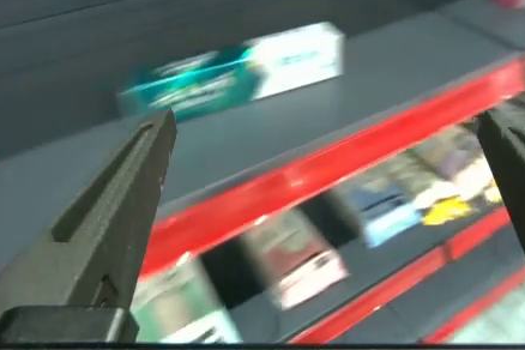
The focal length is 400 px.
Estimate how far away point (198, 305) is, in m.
0.623
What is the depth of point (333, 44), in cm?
42.1
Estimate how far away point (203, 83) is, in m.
0.389
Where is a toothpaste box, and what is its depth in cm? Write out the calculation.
Pixel: (230, 76)
Opposite edges: (225, 48), (241, 104)
Size in pixels = sqrt((241 - 225)^2 + (104 - 48)^2) = 58 px
Actual size ≈ 5.9 cm
Depth = focal length * actual size / size in pixels = 400 * 5.9 / 58 = 40.7 cm
